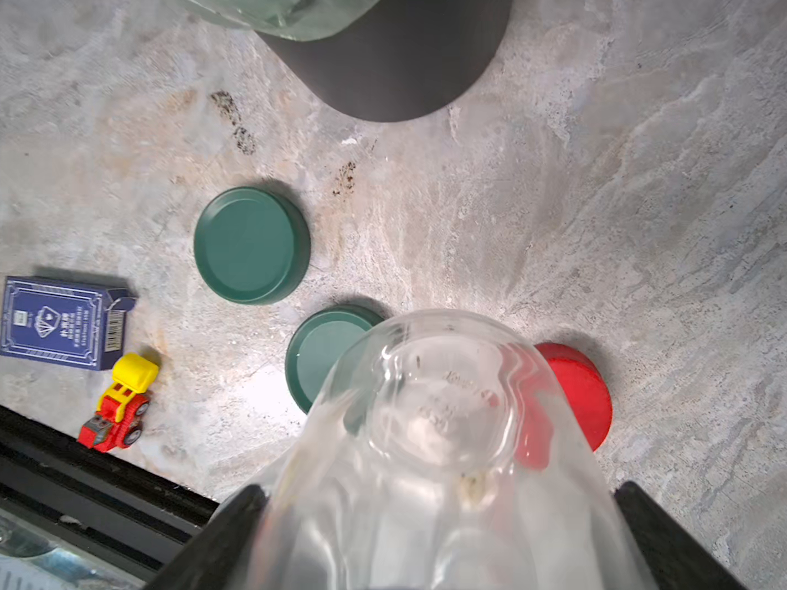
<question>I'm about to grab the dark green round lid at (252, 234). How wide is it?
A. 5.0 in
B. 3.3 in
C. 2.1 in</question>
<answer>B.</answer>
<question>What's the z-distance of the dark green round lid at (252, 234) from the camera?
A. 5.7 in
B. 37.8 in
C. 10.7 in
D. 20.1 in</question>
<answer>C.</answer>
